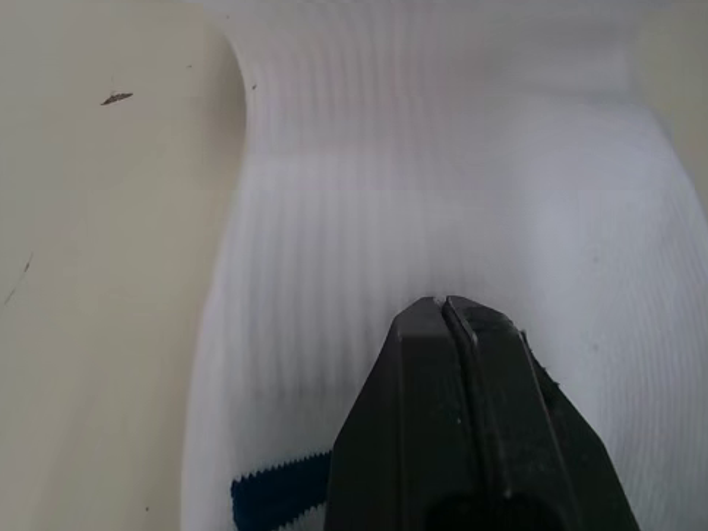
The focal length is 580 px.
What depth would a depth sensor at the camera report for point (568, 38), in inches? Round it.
about 4 inches

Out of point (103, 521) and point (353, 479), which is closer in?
point (353, 479)

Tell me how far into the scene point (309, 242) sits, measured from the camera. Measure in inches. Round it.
about 4 inches

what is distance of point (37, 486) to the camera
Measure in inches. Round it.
about 4 inches

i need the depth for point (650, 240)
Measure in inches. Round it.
about 4 inches

